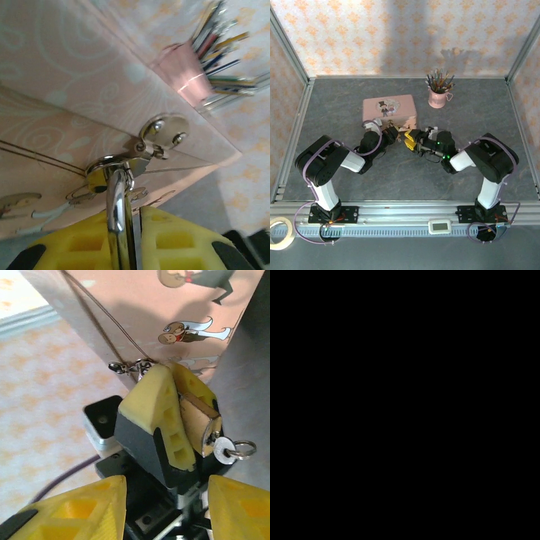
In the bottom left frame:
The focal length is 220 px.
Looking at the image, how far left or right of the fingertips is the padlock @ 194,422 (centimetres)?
1.5 cm to the right

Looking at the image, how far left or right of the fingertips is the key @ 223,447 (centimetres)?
3.0 cm to the right

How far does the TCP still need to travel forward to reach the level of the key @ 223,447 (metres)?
0.026 m

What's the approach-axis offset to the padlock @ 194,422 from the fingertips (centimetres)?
3.6 cm

